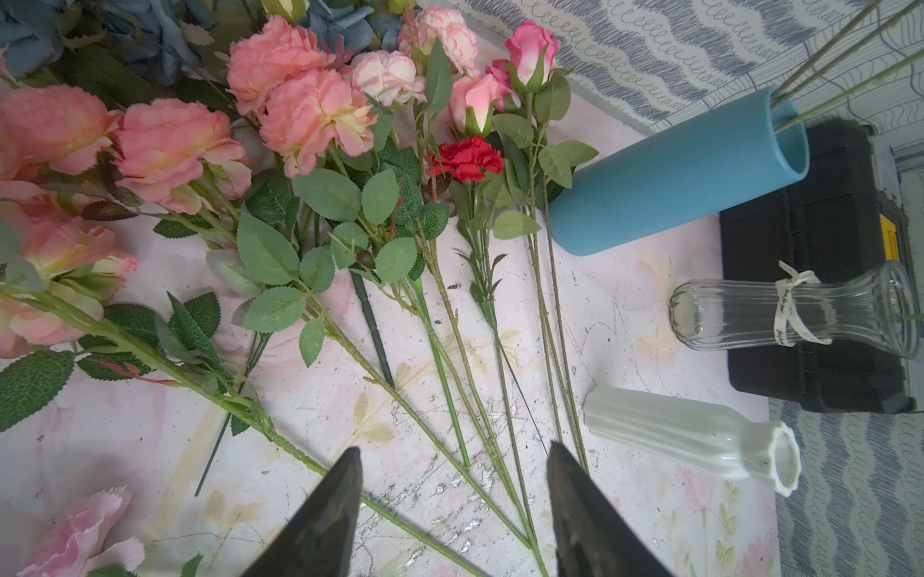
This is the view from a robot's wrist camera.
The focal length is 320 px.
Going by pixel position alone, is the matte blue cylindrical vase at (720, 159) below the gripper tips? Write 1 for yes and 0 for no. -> 0
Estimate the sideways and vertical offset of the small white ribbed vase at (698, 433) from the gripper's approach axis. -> right: 217 mm, down: 157 mm
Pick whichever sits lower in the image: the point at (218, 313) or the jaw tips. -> the jaw tips
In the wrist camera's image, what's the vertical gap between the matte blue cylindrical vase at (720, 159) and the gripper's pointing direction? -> up: 53 mm
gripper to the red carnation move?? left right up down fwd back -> right: 14 mm, up: 48 mm, forward: 253 mm
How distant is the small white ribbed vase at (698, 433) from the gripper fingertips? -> 301 mm
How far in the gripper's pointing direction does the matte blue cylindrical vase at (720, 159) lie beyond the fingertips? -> 201 mm
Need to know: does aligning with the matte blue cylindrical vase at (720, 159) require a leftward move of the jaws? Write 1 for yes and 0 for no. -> 0
